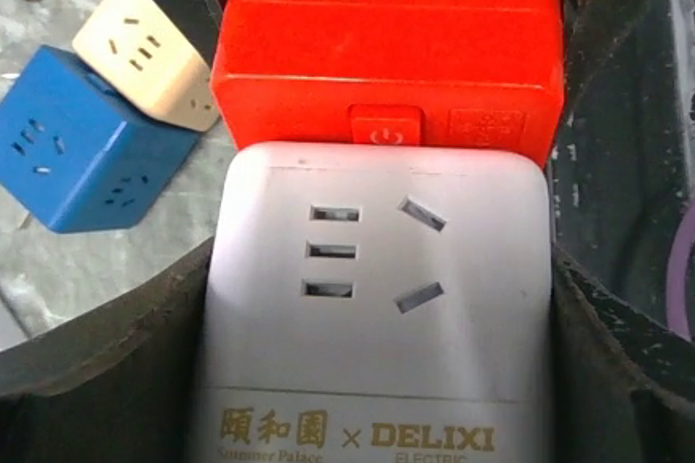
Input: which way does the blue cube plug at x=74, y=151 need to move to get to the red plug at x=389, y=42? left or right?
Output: Right
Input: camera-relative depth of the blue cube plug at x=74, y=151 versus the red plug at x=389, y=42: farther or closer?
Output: Farther
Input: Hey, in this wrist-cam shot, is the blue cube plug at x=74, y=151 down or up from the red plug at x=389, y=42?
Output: Down
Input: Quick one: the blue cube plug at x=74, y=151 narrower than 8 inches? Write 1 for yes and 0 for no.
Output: 1
